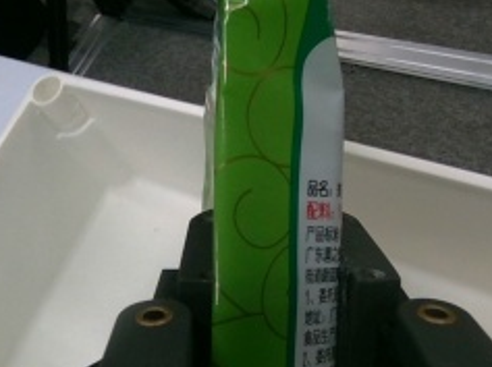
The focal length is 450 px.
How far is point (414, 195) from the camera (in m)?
0.171
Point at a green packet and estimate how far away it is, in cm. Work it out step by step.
Position in the image: (272, 113)
Edge pixels: (214, 231), (338, 232)
Apparent size = sqrt((338 - 214)^2 + (232 - 231)^2) = 124 px
Physical size: about 2.2 cm
Distance = focal length * physical size / apparent size = 450 * 2.2 / 124 = 8.0 cm
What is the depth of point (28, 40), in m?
1.273
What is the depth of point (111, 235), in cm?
27.3
